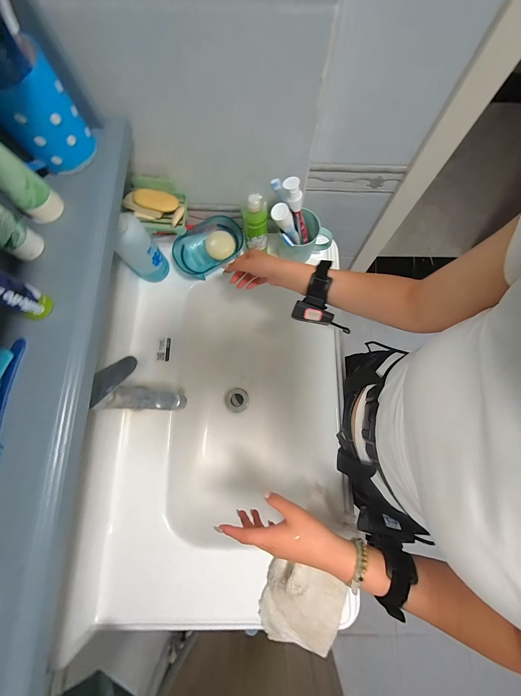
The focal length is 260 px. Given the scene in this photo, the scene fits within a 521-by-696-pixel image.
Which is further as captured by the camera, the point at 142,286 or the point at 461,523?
the point at 142,286

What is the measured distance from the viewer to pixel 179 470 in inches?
23.68

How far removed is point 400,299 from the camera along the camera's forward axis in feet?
1.222

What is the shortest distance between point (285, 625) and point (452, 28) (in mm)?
1069

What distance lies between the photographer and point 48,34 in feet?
0.949

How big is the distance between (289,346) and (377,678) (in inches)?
62.33

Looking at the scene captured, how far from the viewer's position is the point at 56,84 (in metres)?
0.295

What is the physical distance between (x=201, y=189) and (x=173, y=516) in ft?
2.188

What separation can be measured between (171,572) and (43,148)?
67.8 centimetres

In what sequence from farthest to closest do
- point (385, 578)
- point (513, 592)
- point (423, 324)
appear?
1. point (423, 324)
2. point (385, 578)
3. point (513, 592)

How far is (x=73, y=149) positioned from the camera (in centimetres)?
33.9

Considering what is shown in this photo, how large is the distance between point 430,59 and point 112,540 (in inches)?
43.81

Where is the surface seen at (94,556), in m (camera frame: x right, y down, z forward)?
(-0.290, 0.364, 0.485)

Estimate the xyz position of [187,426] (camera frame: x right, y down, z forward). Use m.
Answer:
(-0.175, 0.189, 0.654)

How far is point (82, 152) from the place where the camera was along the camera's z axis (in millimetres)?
349

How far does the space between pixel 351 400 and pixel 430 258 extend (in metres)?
1.423

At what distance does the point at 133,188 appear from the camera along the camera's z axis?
535 mm

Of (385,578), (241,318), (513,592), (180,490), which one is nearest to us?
(513,592)

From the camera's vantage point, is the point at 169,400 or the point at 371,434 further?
the point at 169,400

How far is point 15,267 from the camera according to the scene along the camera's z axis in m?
0.334

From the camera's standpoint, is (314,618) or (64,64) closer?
(64,64)

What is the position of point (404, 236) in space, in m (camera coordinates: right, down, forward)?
(0.889, -0.687, 1.578)

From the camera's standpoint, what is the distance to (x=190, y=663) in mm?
898
